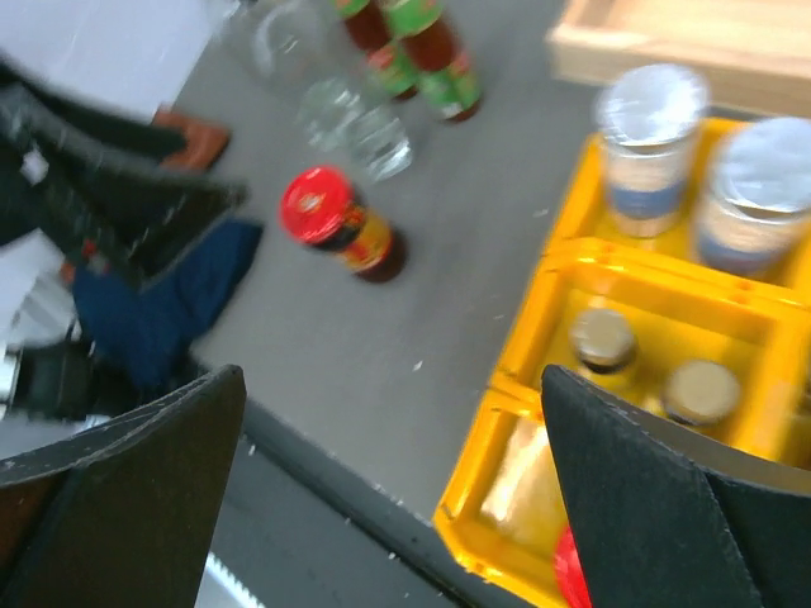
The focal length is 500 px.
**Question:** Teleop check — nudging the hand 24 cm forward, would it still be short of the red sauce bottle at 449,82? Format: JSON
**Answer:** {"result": true}

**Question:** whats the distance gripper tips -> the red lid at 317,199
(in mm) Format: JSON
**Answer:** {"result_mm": 282}

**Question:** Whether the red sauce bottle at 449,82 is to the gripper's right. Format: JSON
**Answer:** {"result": true}

